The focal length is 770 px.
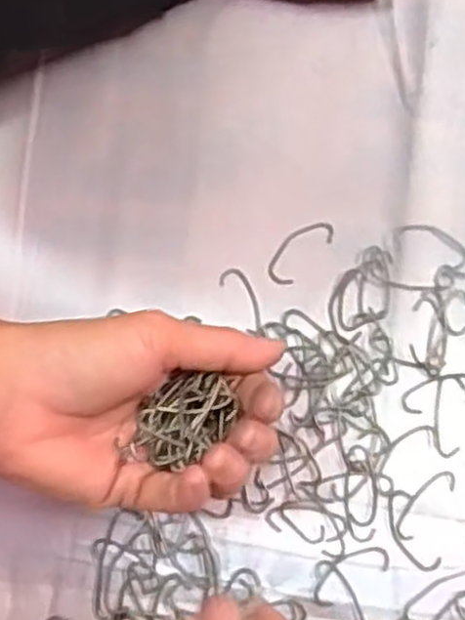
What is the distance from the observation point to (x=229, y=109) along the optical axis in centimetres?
40.0

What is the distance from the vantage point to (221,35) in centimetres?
41.0

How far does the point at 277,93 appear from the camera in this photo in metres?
0.400

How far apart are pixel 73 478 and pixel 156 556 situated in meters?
0.088

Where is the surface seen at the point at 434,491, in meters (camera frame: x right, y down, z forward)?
(0.094, 0.084, 0.356)

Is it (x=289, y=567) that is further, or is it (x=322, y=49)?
(x=322, y=49)

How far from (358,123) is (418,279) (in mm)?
88

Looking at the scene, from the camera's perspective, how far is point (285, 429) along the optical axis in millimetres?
365

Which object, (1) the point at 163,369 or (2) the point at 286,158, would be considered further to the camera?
(2) the point at 286,158

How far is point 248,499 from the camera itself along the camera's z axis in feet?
1.181

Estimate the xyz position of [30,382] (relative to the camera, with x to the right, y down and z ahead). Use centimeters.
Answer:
(-7.2, 2.6, 28.0)

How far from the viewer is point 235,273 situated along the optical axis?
1.250 feet

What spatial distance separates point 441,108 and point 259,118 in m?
0.094

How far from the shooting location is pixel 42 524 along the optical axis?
1.184 ft

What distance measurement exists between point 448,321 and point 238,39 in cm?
18.6

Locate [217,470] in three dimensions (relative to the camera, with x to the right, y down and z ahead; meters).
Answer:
(-0.005, 0.055, 0.267)

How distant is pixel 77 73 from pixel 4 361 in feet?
0.633

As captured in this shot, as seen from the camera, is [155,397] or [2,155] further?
[2,155]

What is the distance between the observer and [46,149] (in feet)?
1.302

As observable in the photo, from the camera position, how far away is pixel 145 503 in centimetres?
29.7

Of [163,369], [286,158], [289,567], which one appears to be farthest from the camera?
[286,158]

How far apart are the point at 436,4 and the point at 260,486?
0.266m

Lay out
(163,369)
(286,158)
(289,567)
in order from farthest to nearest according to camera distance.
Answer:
1. (286,158)
2. (289,567)
3. (163,369)
